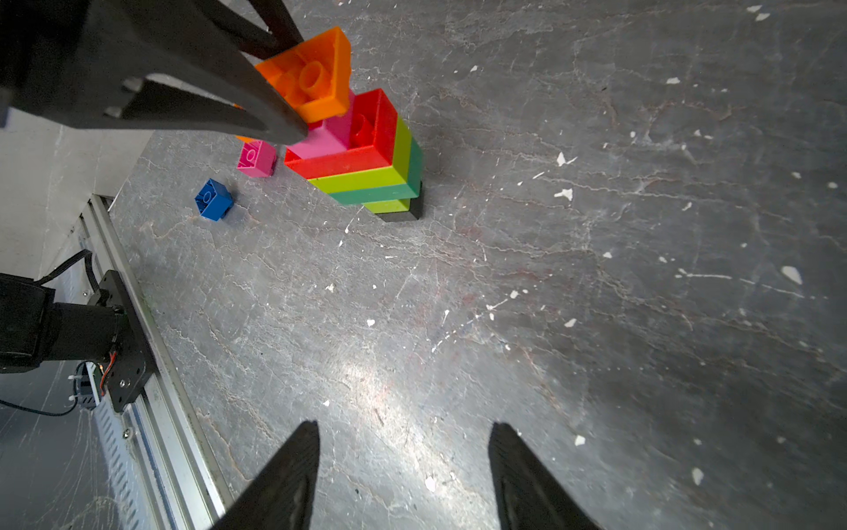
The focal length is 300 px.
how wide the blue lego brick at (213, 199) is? 4.0 centimetres.
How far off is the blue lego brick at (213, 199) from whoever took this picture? 34.0 centimetres.
